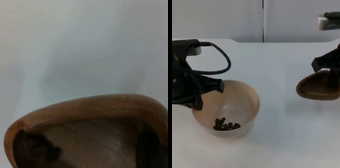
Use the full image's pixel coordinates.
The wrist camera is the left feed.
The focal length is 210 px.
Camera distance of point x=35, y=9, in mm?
231 mm
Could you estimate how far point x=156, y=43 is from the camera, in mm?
220 mm
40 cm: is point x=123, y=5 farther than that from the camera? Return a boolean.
false
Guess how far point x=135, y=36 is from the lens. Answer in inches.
8.7 in
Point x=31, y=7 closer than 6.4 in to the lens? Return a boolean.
false
